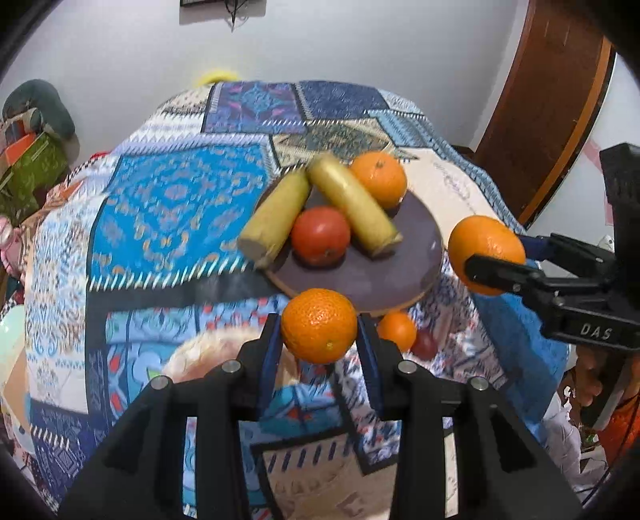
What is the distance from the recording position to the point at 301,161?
0.346 metres

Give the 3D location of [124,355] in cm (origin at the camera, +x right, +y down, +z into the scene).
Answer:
(-16.0, 7.9, 14.0)

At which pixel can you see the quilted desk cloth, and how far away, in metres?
(176, 200), 0.244 metres

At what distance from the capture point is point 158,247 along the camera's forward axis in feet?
0.682

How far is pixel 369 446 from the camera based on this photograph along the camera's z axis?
13.0 centimetres

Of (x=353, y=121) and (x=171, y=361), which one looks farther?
(x=353, y=121)

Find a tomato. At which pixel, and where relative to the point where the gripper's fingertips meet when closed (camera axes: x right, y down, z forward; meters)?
[320, 235], offset (0.000, -0.053, 0.064)

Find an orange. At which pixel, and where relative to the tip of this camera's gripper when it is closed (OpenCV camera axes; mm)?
(379, 179), offset (59, -114, 103)

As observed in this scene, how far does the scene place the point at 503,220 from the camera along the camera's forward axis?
0.330 m

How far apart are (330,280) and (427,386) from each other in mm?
155

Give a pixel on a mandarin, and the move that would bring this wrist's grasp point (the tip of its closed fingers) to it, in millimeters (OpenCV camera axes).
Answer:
(319, 325), offset (0, -6, -29)

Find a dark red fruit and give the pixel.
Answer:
(425, 344)

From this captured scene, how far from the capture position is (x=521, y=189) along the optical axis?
4.562 feet

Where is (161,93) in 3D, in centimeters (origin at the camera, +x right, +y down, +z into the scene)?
(-81.2, -83.8, 84.0)

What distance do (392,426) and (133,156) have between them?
19.04 inches

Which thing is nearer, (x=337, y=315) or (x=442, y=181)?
(x=337, y=315)

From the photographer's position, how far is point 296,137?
40.9cm

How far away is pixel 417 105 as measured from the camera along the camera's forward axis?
139.8 cm

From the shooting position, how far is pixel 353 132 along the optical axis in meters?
0.443

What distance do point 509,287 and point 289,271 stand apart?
0.168m

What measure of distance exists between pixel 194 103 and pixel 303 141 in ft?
0.821

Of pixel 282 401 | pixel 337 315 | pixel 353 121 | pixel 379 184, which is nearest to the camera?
pixel 337 315
